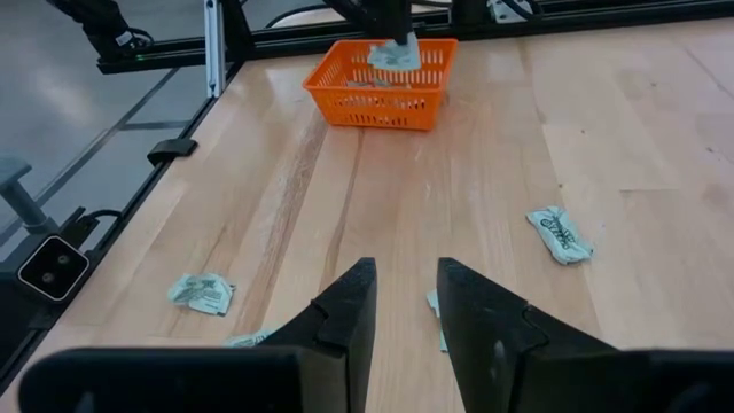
1. From the camera, how far is the table at [642, 126]? Use a full sentence.
The estimated depth of the table at [642, 126] from the camera is 0.361 metres.
2. Is the spot at [711, 227] less than 0.14 metres out from the lens?
no
3. Estimate depth: the spot at [476, 87]. Use a full sentence.
The estimated depth of the spot at [476, 87] from the camera is 0.451 metres.
4. Is the distance from the camera to the spot at [127, 59] smaller than the distance from the camera to the spot at [341, 319]?
no
5. Taking 0.6 metres as the threshold, is the spot at [53, 269] beyond it from the camera?
no
